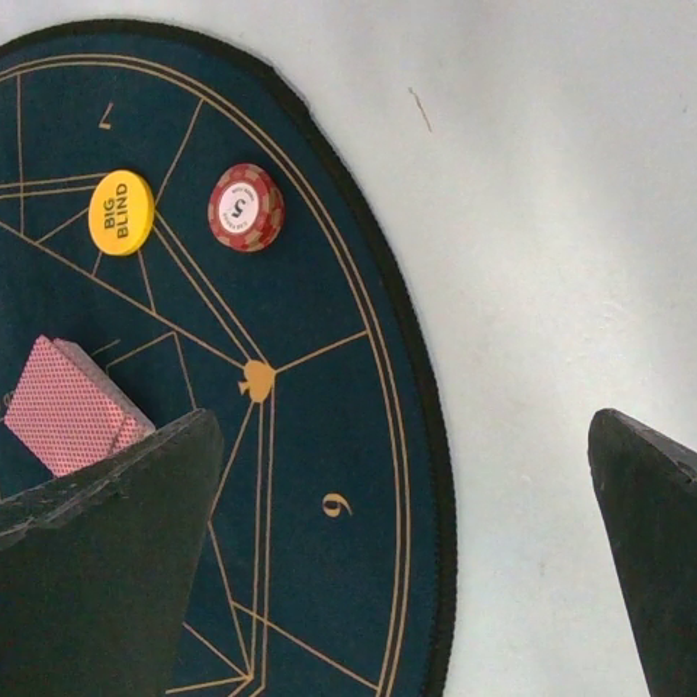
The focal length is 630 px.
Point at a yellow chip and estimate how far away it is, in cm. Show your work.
Position in the image: (124, 204)
Edge pixels: (121, 170), (121, 254)
Apparent size = 254 − 170 = 84 px
True size ≈ 5.0 cm
Depth = focal length × true size ÷ apparent size = 630 × 5.0 ÷ 84 = 37.5 cm
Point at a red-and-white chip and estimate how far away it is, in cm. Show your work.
Position in the image: (247, 202)
Edge pixels: (228, 246), (265, 172)
Apparent size = √((265 − 228)² + (246 − 172)²) = 83 px
True size ≈ 4.2 cm
Depth = focal length × true size ÷ apparent size = 630 × 4.2 ÷ 83 = 31.9 cm
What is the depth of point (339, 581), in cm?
30.2
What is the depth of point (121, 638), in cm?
9.9
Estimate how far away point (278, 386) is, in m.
0.32
